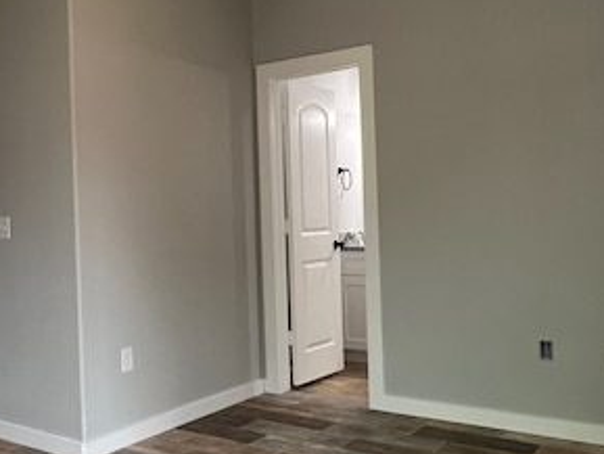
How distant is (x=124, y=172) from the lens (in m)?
3.78

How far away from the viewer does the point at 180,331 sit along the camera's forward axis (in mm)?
4177

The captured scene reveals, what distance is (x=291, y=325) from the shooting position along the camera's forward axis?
5.01 metres

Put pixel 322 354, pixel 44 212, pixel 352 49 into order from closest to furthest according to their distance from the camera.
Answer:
pixel 44 212 → pixel 352 49 → pixel 322 354

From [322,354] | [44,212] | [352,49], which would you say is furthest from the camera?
[322,354]

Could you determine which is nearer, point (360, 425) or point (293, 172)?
point (360, 425)

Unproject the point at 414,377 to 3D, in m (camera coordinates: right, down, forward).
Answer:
(0.64, 0.89, 4.42)

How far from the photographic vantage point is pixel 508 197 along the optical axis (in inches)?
162

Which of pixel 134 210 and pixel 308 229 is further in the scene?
pixel 308 229

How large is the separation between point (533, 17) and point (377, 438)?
2.38 meters

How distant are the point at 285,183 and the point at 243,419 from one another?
1.62 metres

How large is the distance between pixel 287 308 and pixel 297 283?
0.20 meters

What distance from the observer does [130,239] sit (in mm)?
3826

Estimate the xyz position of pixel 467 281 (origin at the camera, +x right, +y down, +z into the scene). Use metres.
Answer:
(0.90, 0.30, 4.24)

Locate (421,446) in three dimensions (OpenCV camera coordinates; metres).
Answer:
(0.59, 1.13, 3.86)

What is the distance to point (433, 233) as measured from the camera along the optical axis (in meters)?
4.32

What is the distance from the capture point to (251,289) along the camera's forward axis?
4811 millimetres

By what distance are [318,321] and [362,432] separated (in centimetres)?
131

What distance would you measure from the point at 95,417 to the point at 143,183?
1.28 m

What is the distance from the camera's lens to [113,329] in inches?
146

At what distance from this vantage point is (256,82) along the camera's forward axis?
16.0ft

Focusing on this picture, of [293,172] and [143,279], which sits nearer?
[143,279]

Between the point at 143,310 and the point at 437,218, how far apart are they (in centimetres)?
177
